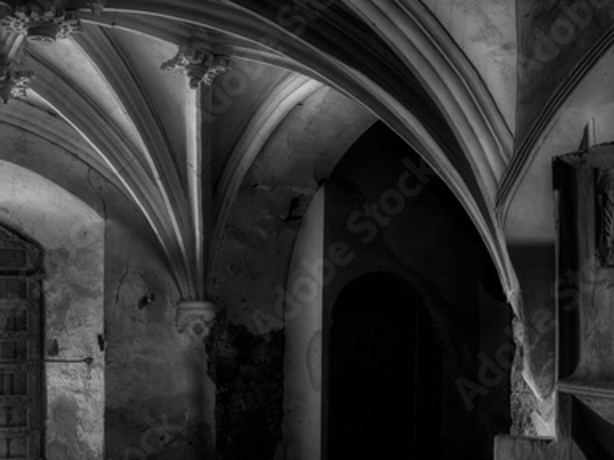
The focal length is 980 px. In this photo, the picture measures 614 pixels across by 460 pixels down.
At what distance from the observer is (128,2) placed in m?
7.43

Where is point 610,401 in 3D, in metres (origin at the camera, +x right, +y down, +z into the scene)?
(1.52, 0.88, 5.27)

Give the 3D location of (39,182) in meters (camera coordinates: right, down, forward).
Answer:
(-2.99, -0.53, 10.73)

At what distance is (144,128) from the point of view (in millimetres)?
10121

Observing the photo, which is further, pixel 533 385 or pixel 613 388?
pixel 533 385

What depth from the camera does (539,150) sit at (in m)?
6.31

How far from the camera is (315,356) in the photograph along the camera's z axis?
11.2 meters

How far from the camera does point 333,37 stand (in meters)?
7.13

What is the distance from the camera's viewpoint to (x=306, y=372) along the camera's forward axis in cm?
1129

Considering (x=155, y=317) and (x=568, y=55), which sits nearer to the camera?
(x=568, y=55)

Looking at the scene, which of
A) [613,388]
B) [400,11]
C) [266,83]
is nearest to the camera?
[613,388]

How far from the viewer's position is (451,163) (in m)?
6.95

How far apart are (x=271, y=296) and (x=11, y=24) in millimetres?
4957

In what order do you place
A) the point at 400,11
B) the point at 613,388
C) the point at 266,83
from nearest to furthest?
the point at 613,388 < the point at 400,11 < the point at 266,83

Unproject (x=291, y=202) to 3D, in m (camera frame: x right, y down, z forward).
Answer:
(-0.19, -0.31, 11.26)

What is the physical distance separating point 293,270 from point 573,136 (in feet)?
18.6

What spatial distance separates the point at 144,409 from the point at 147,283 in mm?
1451

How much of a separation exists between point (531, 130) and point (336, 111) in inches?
160

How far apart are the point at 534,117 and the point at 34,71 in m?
5.11

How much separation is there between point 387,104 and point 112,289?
16.8ft

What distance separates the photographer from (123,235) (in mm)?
11144

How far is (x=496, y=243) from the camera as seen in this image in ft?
22.1
